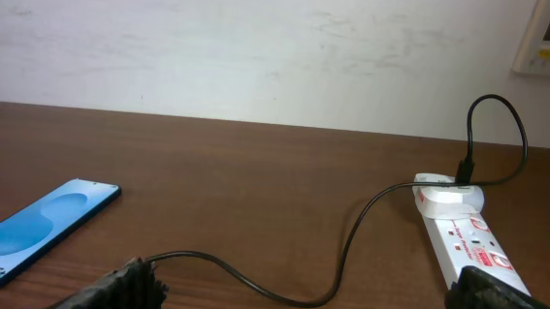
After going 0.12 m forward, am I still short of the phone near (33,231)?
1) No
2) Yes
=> 2
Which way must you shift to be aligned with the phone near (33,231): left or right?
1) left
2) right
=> 1
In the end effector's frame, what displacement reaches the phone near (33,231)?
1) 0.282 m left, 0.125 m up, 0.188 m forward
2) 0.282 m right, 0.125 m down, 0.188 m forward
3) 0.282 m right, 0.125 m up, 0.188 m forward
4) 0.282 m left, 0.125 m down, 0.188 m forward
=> 4
